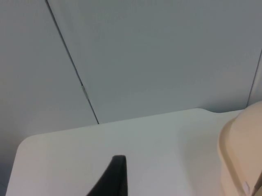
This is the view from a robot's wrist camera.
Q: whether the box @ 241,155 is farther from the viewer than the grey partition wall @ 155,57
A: Nope.
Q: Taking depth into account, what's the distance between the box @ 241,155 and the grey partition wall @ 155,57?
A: 25.4 centimeters.
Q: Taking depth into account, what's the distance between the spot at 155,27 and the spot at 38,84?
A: 27.5 centimeters.
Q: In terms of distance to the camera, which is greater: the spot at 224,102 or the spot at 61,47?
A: The spot at 224,102.
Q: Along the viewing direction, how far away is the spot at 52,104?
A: 59.8 centimeters.
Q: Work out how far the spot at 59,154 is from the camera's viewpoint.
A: 62.4 centimeters.
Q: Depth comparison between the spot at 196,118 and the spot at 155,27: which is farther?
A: The spot at 196,118.
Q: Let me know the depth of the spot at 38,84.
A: 54.6 centimeters.
